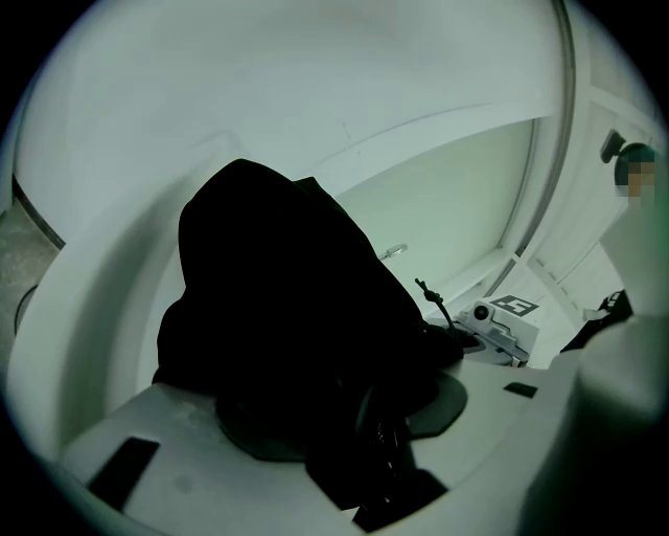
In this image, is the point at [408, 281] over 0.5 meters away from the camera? Yes.
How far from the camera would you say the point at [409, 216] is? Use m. 0.710 meters.
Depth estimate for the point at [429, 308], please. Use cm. 150.8 centimeters.
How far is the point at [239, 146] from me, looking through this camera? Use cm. 24.2 centimeters.
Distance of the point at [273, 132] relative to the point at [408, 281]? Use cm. 123.5 centimeters.
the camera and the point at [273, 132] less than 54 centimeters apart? Yes.
